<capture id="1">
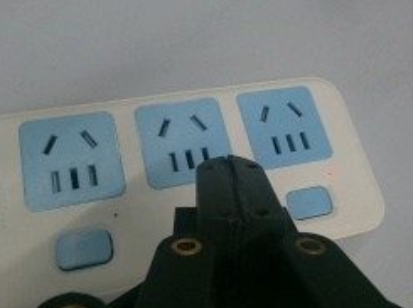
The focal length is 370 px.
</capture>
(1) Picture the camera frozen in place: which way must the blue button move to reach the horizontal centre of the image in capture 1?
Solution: Right
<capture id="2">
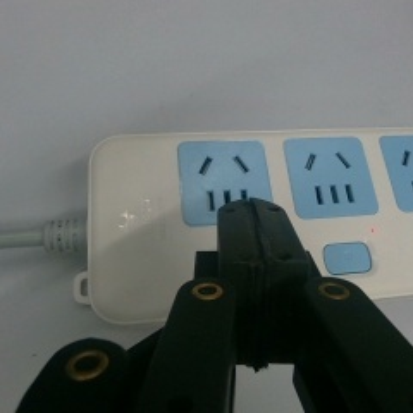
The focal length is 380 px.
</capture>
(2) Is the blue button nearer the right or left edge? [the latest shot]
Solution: Right
